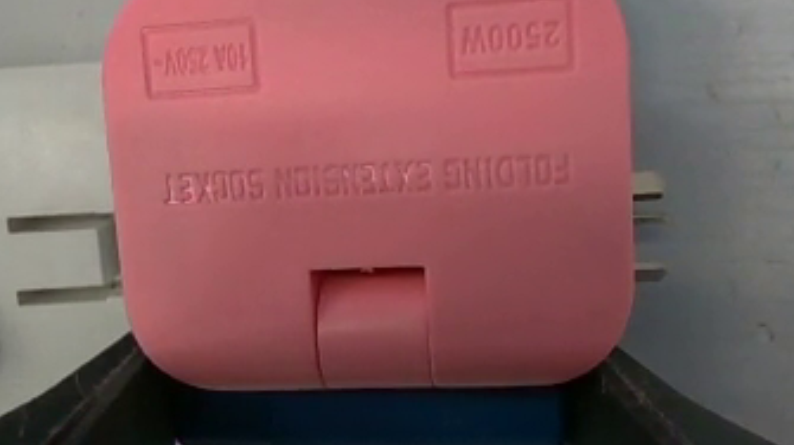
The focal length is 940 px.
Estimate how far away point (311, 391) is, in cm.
13.2
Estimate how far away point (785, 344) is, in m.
0.17
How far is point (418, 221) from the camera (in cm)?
11.2
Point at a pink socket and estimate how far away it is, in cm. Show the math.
Pixel: (368, 140)
Edges: (112, 172), (628, 155)
Size in the image = sqrt((628 - 112)^2 + (172 - 155)^2) = 516 px
Actual size ≈ 6.3 cm
Depth = focal length * actual size / size in the image = 940 * 6.3 / 516 = 11.5 cm
